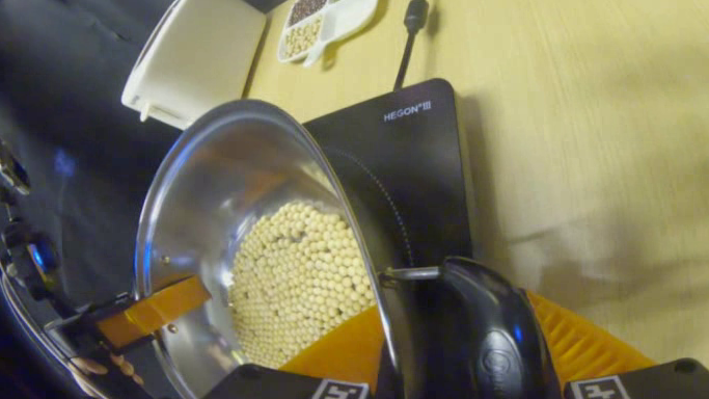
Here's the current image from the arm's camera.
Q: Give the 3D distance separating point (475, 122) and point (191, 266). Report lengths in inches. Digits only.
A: 11.4
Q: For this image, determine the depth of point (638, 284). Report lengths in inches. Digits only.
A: 5.6
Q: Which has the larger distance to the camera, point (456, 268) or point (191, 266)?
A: point (191, 266)
